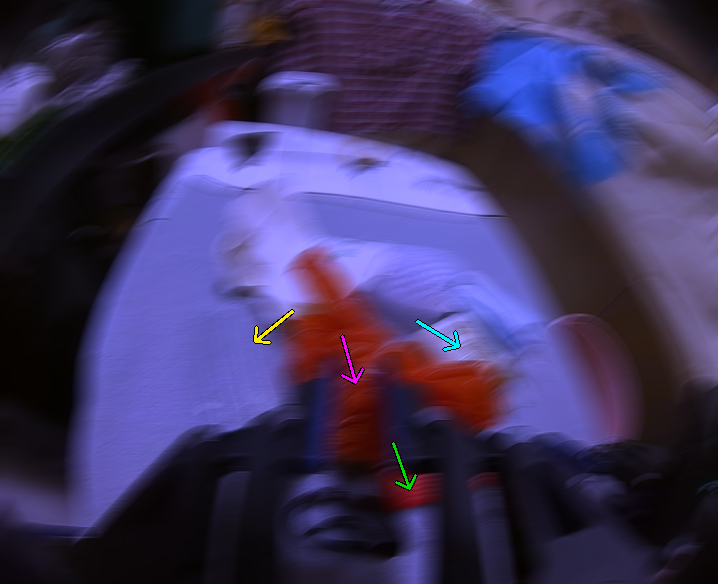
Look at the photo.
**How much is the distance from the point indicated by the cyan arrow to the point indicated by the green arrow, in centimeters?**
11

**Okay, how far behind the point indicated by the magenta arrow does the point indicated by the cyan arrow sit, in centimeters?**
8

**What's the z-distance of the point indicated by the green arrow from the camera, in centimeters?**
12

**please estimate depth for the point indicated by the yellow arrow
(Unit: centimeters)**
19

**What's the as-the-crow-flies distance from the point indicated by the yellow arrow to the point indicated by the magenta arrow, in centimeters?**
10

